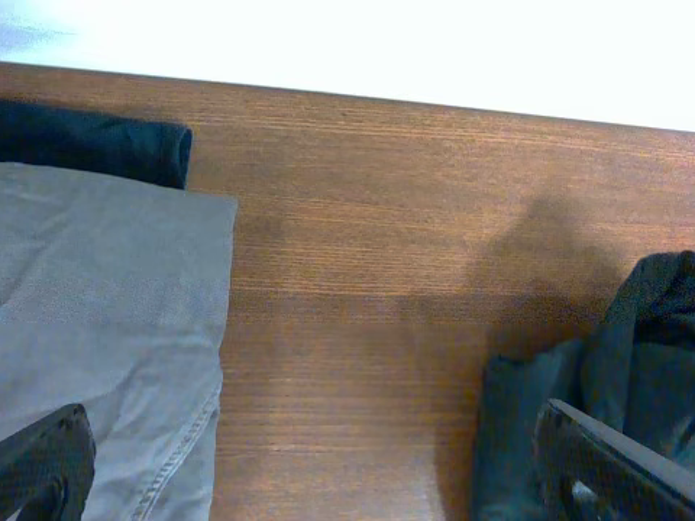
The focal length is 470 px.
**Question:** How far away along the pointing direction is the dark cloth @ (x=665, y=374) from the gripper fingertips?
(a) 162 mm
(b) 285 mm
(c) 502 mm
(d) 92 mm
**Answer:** a

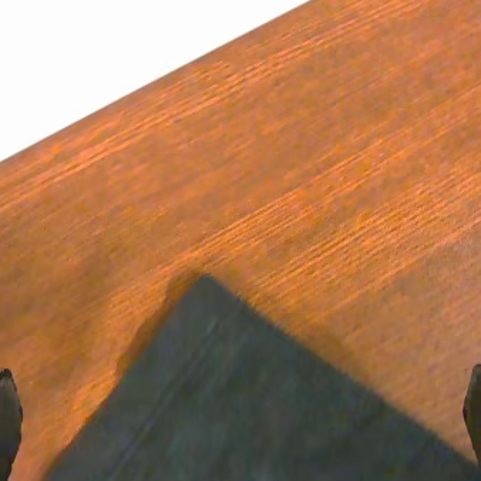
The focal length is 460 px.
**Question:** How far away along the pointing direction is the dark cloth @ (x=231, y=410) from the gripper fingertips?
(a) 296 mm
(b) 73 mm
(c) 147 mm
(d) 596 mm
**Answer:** b

